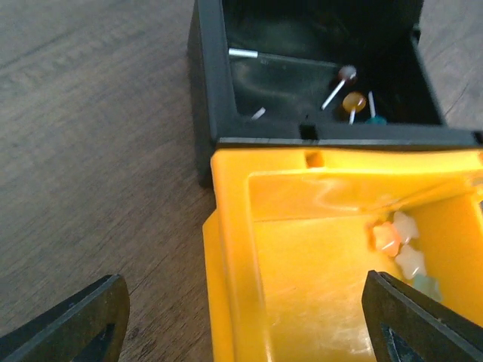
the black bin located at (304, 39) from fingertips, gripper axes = Right: 2 inches, up: 3 inches and forward: 7 inches
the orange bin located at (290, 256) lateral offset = Right: 1 inch
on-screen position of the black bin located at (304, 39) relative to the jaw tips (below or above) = Above
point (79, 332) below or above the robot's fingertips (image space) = Below
